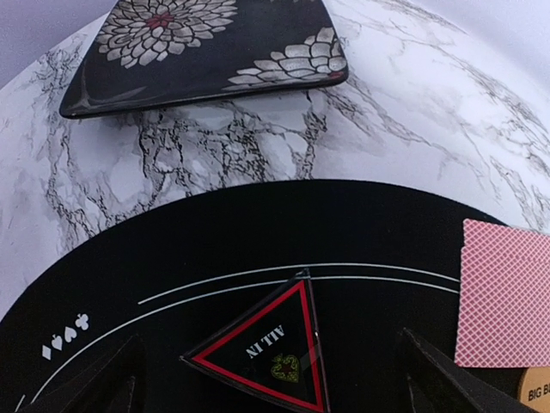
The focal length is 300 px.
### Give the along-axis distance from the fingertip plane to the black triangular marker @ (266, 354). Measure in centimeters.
Approx. 1.4 centimeters.

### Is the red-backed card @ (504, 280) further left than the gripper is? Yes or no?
no

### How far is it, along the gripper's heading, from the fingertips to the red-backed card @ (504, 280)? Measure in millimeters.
About 31 millimeters along the axis.

